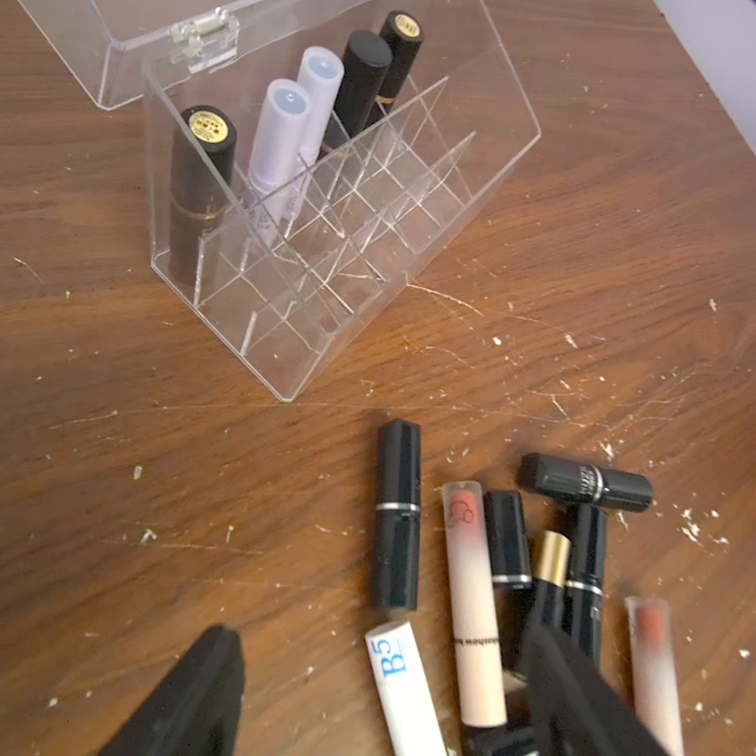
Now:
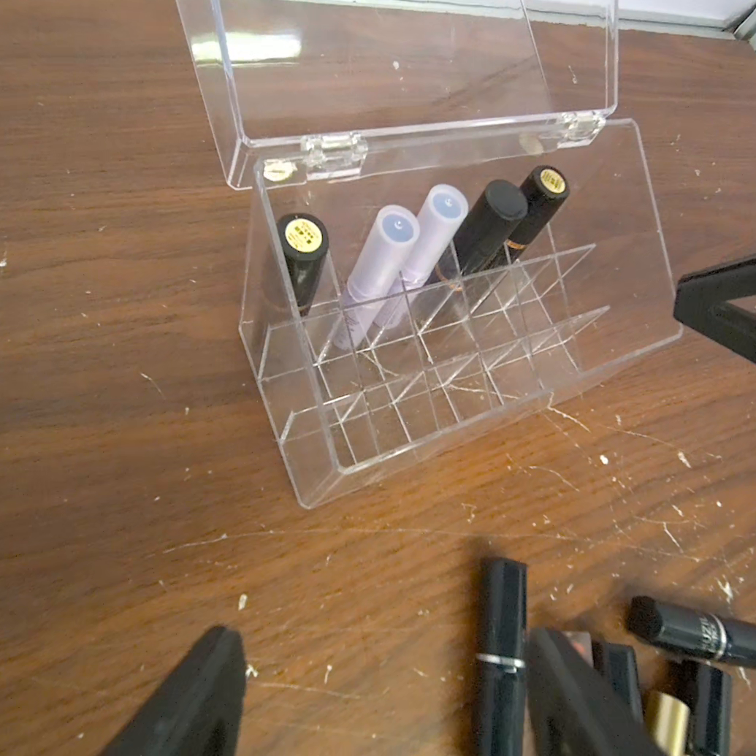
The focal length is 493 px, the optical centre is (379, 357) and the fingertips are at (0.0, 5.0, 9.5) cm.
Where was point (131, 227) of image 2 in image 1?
out of view
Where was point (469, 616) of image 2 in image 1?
[370, 477]
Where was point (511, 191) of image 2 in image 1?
[372, 39]
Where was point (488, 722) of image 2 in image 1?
[387, 562]
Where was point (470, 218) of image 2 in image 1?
[345, 75]
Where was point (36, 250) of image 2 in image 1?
out of view
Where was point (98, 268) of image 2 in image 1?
out of view
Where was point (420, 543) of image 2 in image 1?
[319, 415]
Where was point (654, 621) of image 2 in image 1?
[538, 471]
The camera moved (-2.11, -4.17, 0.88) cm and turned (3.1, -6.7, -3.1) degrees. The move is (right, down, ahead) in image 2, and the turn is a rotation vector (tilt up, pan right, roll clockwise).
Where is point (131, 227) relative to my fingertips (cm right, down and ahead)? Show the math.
Match in image 1: out of view, so can't triangulate
Depth ≈ 24.5 cm
Right of the camera ≈ -12.3 cm
Down from the camera ≈ -6.1 cm
Offset = (right, down, depth) - fingertips = (-12.3, -6.1, 24.5) - (0.0, 5.0, 9.5) = (-12.3, -11.1, 15.0) cm
Between the fingers? no
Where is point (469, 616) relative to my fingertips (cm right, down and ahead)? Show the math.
Match in image 1: (370, 477)
Lens distortion: small, but non-square pixels can throw off triangulation
Depth ≈ 22.1 cm
Right of the camera ≈ 4.1 cm
Down from the camera ≈ 10.8 cm
Offset = (right, down, depth) - fingertips = (4.1, 10.8, 22.1) - (0.0, 5.0, 9.5) = (4.1, 5.8, 12.6) cm
Between the fingers? no
